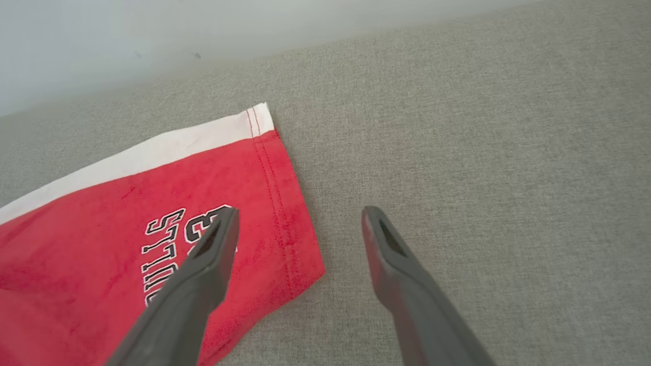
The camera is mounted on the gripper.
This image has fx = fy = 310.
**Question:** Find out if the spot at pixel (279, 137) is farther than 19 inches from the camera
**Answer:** nope

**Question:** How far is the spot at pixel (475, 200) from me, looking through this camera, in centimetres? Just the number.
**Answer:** 18

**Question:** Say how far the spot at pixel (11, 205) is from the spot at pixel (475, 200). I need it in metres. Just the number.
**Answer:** 0.31

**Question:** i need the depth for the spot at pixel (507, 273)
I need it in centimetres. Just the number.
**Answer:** 16

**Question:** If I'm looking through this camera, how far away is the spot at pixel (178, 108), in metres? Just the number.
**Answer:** 0.27

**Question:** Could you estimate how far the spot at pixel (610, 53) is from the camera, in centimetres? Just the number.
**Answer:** 22

